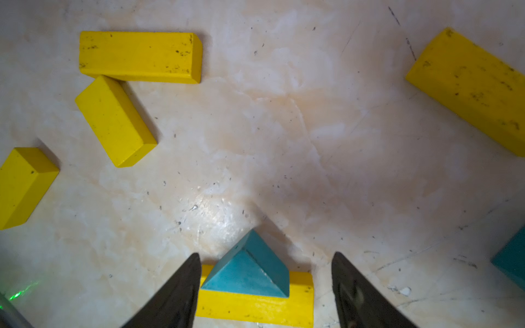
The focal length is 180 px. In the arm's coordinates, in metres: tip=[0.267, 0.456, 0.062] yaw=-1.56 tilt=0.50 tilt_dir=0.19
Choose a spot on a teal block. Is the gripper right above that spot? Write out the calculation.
Teal block: pixel (250, 271)
Spot straight below the gripper: (270, 232)
Offset right in the picture: about -0.011 m
Offset up in the picture: about -0.016 m
Picture right, in the arm's axes = (cos(yaw), sin(yaw)) = (cos(-1.56), sin(-1.56)) = (0.011, -1.000)
Picture up, in the arm's axes = (-sin(yaw), cos(yaw)) = (1.000, 0.011)
Move = offset right * picture right + offset up * picture up = -0.011 * (0.011, -1.000) + (-0.016) * (1.000, 0.011) = (-0.016, 0.011) m
Goal = tip + move = (0.267, 0.456) + (-0.016, 0.011) = (0.251, 0.467) m
Distance to move = sqrt((-0.016)^2 + 0.011^2) = 0.019 m
Lined up (within 0.02 m)? 0.019 < 0.02, so yes
